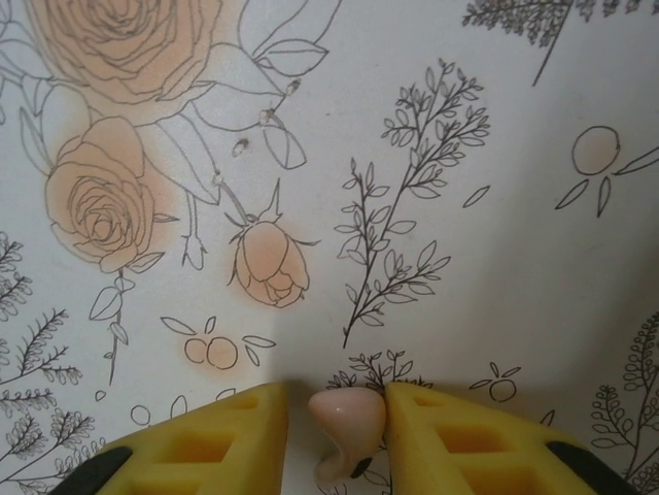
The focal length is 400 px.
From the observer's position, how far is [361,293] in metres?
0.09

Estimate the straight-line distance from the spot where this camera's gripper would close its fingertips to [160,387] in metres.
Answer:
0.04

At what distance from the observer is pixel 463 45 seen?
0.07 m

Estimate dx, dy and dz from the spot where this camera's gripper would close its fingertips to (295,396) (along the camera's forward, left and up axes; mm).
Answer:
(3, 10, 0)

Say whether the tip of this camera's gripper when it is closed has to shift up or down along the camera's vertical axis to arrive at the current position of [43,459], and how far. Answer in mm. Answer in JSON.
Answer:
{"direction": "down", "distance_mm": 26}

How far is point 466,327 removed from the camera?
3.32 inches

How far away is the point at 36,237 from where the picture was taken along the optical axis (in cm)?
9.2

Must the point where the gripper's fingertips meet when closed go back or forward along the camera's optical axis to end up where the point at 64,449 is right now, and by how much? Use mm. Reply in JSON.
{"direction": "forward", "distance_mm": 20}

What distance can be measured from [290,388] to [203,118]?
0.06 metres

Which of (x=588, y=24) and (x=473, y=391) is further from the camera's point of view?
(x=473, y=391)

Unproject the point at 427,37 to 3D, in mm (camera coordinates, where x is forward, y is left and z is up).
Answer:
(69, -16, 36)

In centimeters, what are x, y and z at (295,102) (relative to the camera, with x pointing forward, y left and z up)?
(7.5, 0.7, 2.7)

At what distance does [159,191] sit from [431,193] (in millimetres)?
56

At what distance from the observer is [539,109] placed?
0.07 meters

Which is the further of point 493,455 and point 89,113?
point 89,113

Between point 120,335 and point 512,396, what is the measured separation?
0.09 metres

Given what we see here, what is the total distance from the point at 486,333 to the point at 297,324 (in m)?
0.04

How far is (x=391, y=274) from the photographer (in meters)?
0.08

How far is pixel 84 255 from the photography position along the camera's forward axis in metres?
0.09

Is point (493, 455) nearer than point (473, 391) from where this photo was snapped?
Yes

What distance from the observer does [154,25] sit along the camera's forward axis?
0.243ft

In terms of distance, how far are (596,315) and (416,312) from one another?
3.6 cm

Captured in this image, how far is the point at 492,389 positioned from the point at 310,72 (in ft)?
0.25

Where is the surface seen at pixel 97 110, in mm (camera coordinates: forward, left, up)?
(81, 48, 28)

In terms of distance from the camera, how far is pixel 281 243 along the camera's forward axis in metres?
0.08
